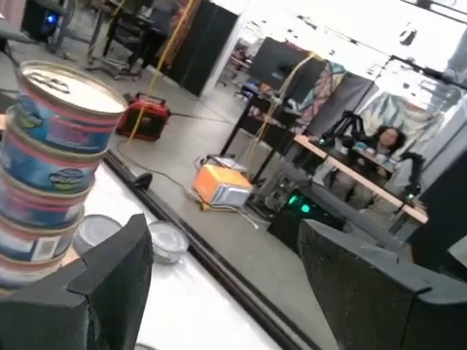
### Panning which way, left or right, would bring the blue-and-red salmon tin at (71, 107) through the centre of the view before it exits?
left

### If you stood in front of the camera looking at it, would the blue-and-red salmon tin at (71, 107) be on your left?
no

